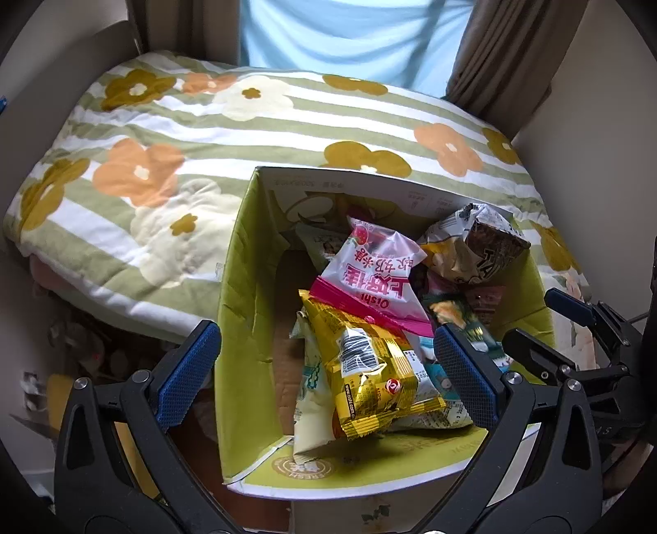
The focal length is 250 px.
What's the depth of pixel (x=350, y=146) in this frame? No need to be exact. Say it as you would aloud.
sixty-nine centimetres
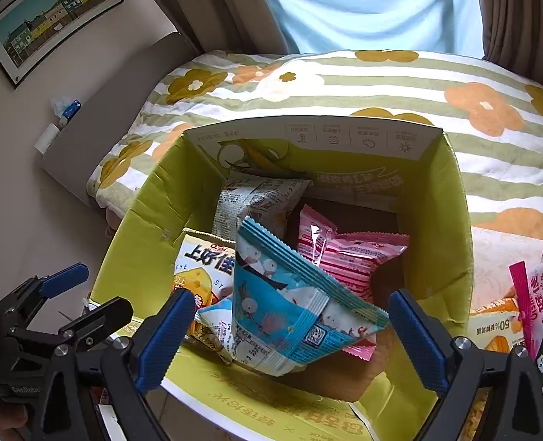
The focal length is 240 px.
What's the depth of pixel (x=348, y=389) in this frame? No need to be exact. Say it as you would aloud.
eighteen centimetres
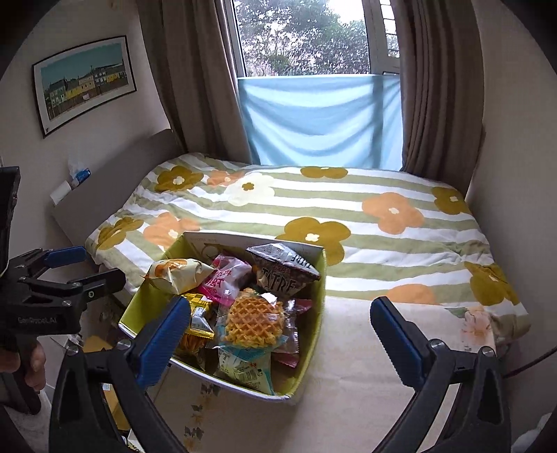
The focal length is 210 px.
What's the depth of pixel (x=309, y=347) in this frame? No need to be exact. Say it as you would aloud.
twenty-four centimetres
